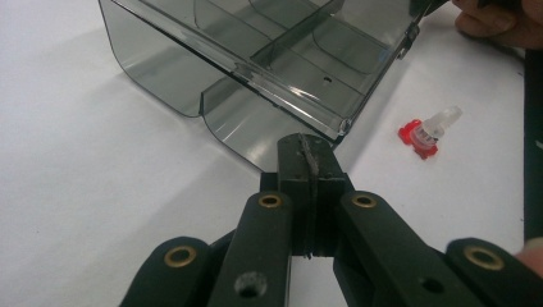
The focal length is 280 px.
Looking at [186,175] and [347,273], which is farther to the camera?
[186,175]

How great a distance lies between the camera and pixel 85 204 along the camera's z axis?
4.38 inches

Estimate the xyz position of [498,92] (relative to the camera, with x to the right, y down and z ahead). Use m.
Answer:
(0.204, -0.055, 0.248)

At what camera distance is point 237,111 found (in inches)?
5.40

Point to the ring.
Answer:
(427, 132)

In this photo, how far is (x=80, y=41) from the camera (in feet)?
0.528

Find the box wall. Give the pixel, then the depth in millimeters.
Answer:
[159, 70], 131 millimeters

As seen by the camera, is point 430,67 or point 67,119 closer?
point 67,119

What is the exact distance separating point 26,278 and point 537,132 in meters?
0.332

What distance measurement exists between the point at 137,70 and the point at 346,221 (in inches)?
5.08

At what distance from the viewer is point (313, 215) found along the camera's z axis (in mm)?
78

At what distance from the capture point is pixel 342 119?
0.101 meters

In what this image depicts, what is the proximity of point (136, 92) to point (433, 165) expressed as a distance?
0.181 meters

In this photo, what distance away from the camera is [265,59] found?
6.43 inches

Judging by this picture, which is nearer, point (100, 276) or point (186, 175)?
point (100, 276)

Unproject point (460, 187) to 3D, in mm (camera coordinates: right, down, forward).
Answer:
(115, 21, 169)

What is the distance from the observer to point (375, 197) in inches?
2.92

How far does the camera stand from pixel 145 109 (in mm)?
145

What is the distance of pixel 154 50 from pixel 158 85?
0.071 feet
